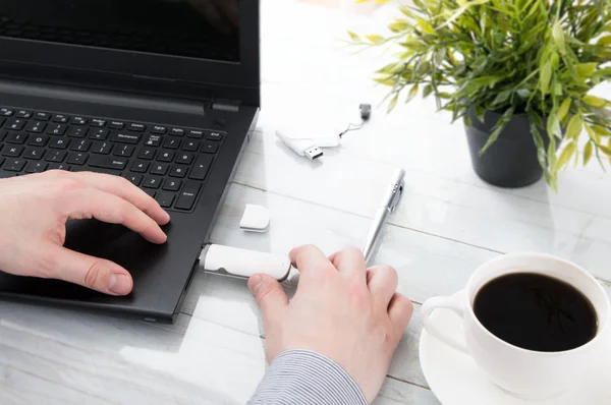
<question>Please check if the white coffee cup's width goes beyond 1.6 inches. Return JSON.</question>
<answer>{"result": true}</answer>
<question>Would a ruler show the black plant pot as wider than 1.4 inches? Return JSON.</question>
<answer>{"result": true}</answer>
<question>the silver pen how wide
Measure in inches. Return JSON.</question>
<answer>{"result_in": 0.4}</answer>
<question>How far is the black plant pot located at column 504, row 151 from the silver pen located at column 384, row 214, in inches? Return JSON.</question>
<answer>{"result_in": 4.6}</answer>
